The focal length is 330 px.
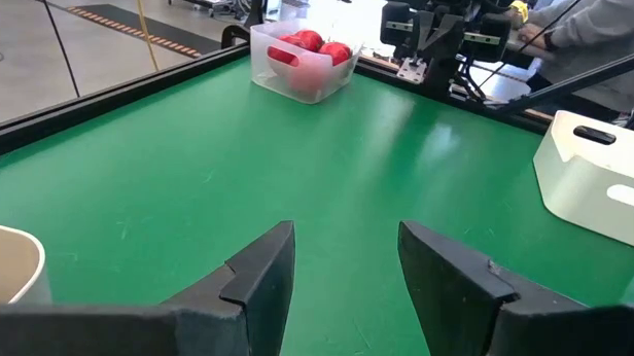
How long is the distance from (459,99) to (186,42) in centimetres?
278.0

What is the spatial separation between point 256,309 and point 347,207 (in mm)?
287

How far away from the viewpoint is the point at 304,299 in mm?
250

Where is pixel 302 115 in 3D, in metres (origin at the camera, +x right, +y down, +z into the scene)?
(-0.022, -0.091, 0.493)

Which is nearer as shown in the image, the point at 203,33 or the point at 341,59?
the point at 341,59

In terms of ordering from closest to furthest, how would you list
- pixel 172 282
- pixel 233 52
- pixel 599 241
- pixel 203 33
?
pixel 172 282 → pixel 599 241 → pixel 233 52 → pixel 203 33

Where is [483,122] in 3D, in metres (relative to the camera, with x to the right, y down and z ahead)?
(0.316, -0.105, 0.634)

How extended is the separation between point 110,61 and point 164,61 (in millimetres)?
346

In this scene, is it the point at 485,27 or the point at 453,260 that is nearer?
the point at 453,260

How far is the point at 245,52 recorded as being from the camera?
2.113 ft

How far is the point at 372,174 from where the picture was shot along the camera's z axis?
0.409m

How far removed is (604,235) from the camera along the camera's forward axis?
40.4cm

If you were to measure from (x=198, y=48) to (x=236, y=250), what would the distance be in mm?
2929

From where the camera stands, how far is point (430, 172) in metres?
0.441

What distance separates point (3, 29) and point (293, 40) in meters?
2.975

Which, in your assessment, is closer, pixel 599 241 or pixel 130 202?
pixel 130 202

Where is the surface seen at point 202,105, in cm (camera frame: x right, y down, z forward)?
(-15.7, -9.9, 45.6)

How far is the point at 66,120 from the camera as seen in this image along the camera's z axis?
0.351 meters

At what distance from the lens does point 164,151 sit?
359 millimetres

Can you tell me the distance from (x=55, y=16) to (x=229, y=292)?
3.690 m

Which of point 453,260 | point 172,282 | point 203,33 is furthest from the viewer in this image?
point 203,33

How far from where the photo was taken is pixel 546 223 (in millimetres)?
401

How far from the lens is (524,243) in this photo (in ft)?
1.187
